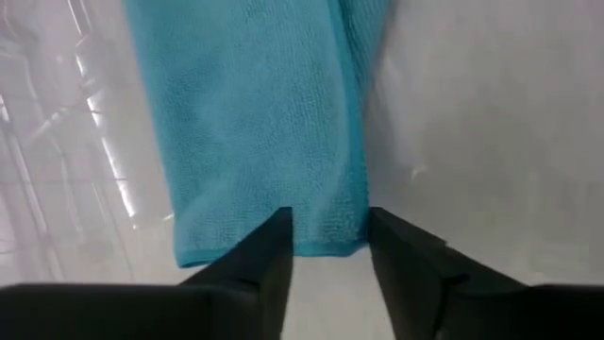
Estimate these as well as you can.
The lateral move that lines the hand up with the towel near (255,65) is 1.4 inches to the left.
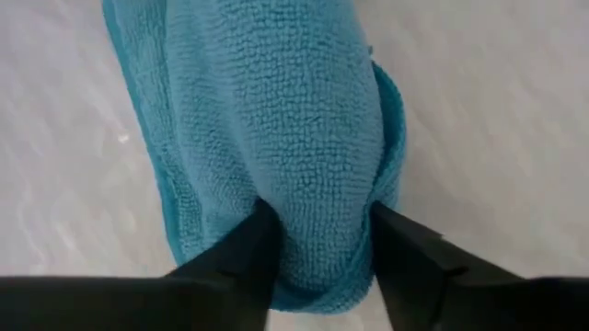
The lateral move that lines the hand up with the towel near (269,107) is 0.7 inches to the left.
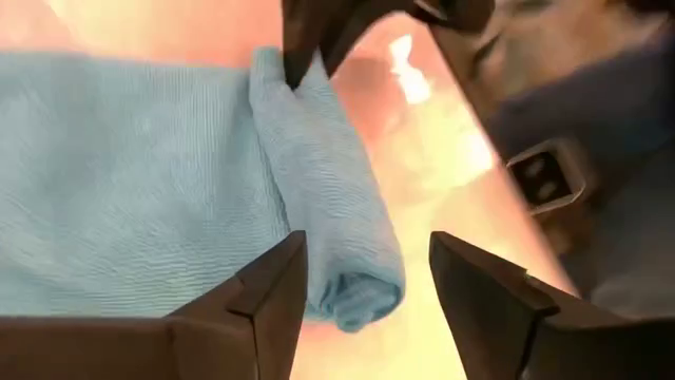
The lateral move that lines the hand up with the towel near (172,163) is 3.6 inches to the left.
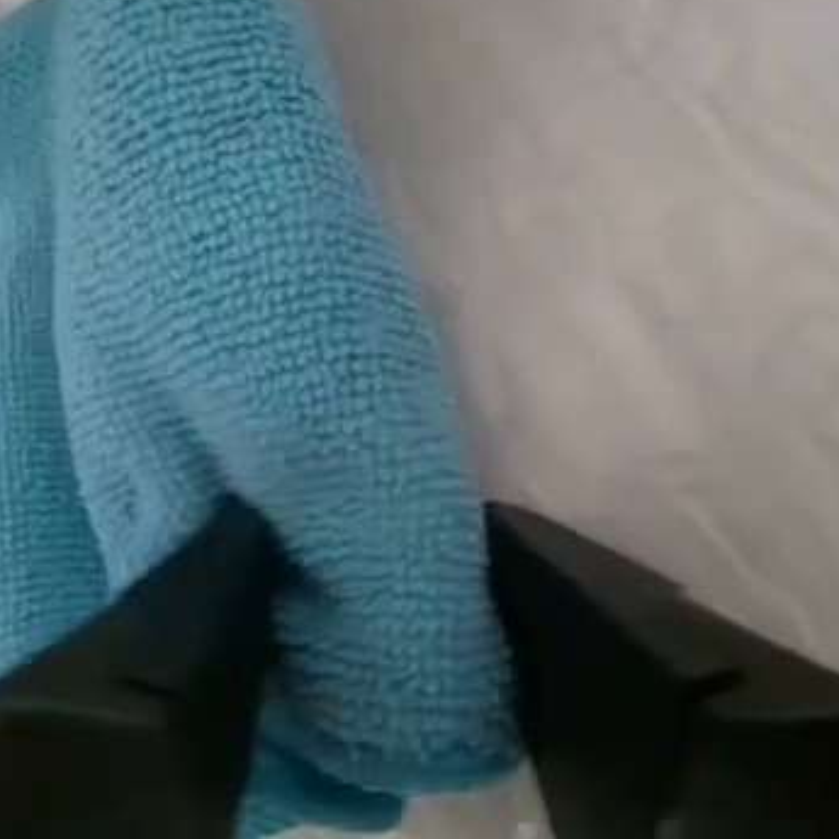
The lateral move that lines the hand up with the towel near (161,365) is 1.1 inches to the left.
